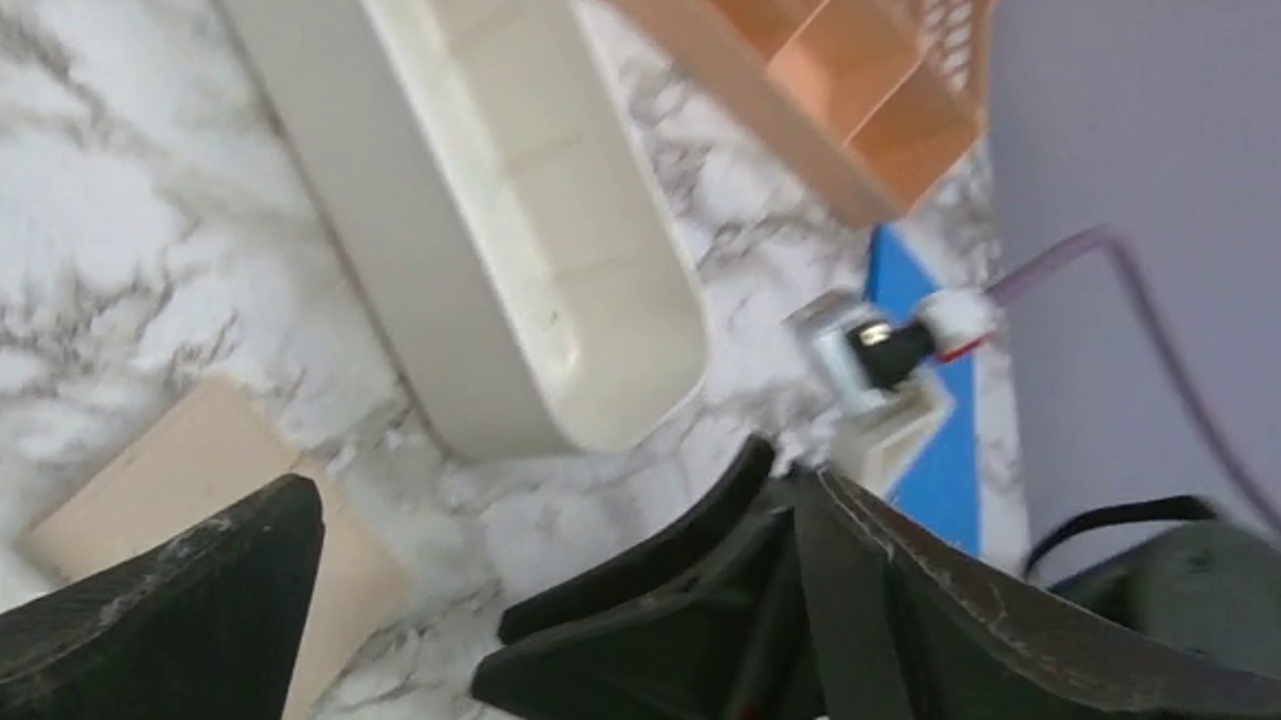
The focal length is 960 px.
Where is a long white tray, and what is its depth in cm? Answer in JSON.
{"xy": [461, 243], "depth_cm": 32.0}
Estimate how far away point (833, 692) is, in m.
0.129
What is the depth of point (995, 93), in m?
0.903
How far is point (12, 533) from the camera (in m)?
0.280
